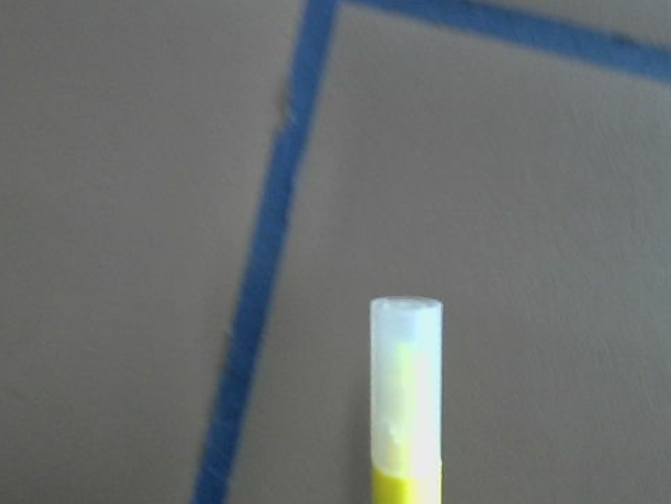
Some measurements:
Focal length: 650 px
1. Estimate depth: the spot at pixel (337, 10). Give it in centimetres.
19.1 centimetres
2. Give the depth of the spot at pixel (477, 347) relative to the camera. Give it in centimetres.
19.3 centimetres
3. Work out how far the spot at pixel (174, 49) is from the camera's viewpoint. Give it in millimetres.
192 millimetres
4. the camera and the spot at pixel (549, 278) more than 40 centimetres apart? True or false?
false
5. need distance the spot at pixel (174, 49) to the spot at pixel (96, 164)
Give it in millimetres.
41 millimetres
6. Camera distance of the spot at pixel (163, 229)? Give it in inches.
7.6 inches
